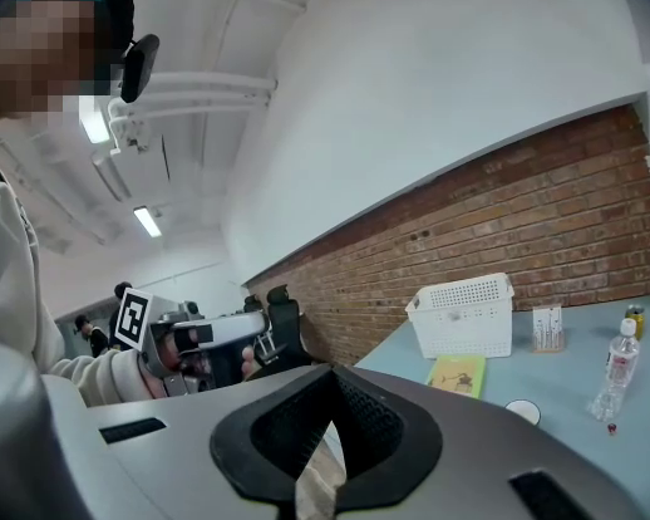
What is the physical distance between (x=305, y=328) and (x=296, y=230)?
1.35 metres

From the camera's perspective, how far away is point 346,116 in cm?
88.7

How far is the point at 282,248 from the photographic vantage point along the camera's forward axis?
1.88 meters

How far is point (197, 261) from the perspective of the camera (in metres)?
3.77

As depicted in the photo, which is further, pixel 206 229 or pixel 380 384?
pixel 206 229

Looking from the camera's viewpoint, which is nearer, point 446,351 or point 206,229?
point 446,351

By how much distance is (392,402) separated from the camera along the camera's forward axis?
0.208 feet

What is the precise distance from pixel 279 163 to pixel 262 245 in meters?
1.08

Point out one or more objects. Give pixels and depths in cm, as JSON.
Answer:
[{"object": "white perforated basket", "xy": [463, 317], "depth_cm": 47.9}]

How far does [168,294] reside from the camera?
3269 mm

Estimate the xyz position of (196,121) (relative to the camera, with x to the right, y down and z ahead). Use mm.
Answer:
(-1399, -1520, 1606)

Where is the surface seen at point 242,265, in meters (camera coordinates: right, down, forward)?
(-1.565, 0.096, 3.459)

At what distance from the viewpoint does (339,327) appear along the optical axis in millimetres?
1705

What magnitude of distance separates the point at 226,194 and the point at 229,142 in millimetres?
1301

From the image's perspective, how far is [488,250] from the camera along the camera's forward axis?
2.140 feet

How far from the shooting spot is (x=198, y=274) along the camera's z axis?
3.72 meters

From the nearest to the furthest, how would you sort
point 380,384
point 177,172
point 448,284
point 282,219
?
point 380,384, point 448,284, point 282,219, point 177,172

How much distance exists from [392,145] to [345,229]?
2.160 feet
